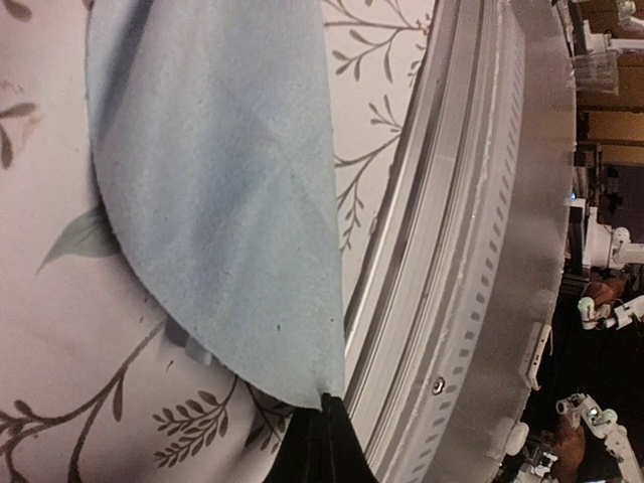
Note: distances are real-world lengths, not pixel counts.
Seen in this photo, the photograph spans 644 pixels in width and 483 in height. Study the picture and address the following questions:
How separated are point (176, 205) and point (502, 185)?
0.195 metres

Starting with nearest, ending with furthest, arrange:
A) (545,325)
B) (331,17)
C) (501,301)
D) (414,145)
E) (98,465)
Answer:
(98,465) < (331,17) < (414,145) < (501,301) < (545,325)

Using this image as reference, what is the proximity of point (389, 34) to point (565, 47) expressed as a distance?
0.601 m

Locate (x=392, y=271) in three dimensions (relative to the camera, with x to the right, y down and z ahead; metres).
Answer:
(0.027, 0.013, 0.123)

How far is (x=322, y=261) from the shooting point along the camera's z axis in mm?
92

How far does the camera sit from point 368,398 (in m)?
0.124

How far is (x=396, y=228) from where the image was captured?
121 millimetres

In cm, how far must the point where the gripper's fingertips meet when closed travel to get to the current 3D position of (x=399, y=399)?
6.2

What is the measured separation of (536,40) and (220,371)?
1.305 ft

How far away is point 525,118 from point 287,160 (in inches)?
9.44

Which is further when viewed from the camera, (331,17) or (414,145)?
(414,145)

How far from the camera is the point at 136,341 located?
64 millimetres

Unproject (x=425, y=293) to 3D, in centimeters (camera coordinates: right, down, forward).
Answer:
(4.5, 2.4, 14.0)

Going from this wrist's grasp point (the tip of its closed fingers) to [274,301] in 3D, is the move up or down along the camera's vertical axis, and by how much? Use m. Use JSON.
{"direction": "up", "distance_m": 0.036}

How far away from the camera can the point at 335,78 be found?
9.4 centimetres

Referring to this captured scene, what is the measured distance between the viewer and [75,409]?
0.055m

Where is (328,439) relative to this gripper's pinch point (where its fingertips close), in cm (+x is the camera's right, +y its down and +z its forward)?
(0.2, -0.5, -2.4)

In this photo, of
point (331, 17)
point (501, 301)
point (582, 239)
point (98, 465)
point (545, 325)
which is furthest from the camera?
point (582, 239)

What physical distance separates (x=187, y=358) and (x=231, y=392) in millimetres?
17

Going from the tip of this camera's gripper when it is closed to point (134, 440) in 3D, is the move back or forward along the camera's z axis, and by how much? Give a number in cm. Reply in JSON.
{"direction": "back", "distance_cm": 3.0}

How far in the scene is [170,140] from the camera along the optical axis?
0.198 feet

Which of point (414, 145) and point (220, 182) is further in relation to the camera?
point (414, 145)

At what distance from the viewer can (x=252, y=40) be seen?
6.9cm

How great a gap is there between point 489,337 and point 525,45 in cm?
24.9

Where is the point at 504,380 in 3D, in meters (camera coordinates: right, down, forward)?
(0.183, 0.142, 0.284)

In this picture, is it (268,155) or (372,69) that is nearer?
(268,155)

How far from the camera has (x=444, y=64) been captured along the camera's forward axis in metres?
0.135
